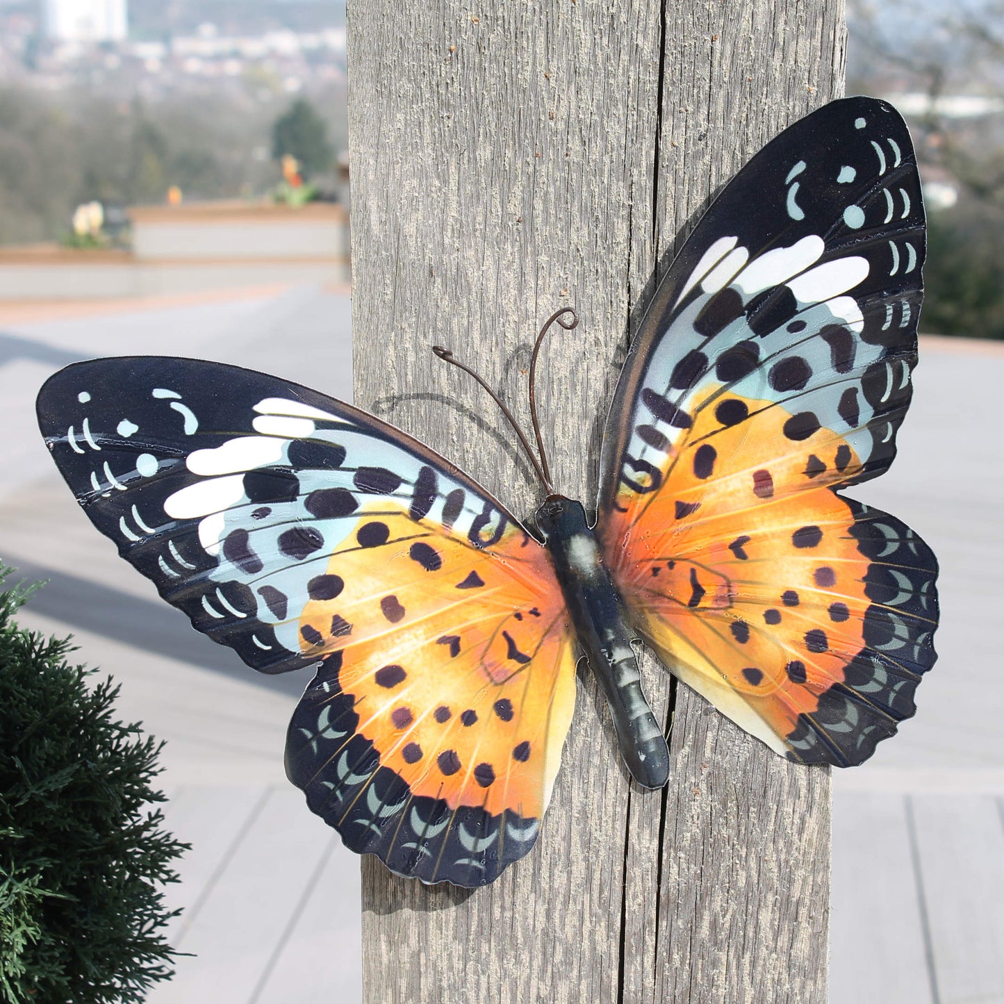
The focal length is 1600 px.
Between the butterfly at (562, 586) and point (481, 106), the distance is 18.9 cm.
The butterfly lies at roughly 61.7 cm from the camera.
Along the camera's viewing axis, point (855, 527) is 62.1 cm out.
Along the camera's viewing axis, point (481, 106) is 62.0 cm out.
